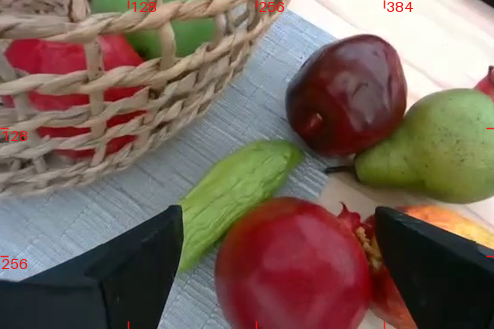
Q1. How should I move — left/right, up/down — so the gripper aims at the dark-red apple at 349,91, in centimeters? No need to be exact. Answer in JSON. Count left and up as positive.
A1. {"left_cm": -4, "up_cm": 4}

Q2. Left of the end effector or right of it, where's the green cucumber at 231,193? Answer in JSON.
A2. {"answer": "left"}

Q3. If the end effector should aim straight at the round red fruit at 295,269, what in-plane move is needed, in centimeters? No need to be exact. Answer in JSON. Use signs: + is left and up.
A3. {"left_cm": -1, "up_cm": -4}

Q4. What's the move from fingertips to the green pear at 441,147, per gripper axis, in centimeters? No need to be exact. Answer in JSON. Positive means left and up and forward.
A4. {"left_cm": -10, "up_cm": 1, "forward_cm": 7}

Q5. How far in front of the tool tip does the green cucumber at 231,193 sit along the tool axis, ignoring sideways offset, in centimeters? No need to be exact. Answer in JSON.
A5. {"answer_cm": 6}

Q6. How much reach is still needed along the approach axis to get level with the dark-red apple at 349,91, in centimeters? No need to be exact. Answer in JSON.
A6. {"answer_cm": 8}

